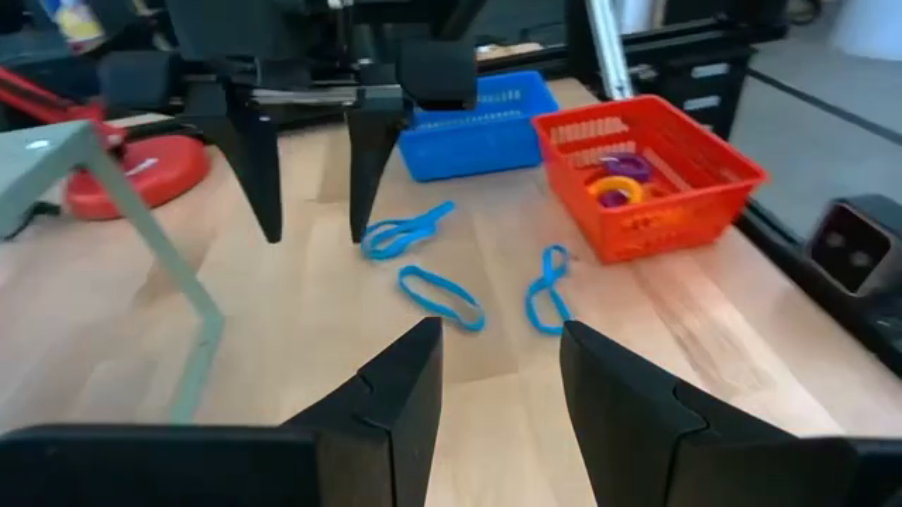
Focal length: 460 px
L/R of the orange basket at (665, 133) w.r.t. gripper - Right.
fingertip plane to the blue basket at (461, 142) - 324 mm.
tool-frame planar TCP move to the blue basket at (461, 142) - 6 mm to the left; 13 mm up.
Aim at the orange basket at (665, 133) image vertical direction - Up.
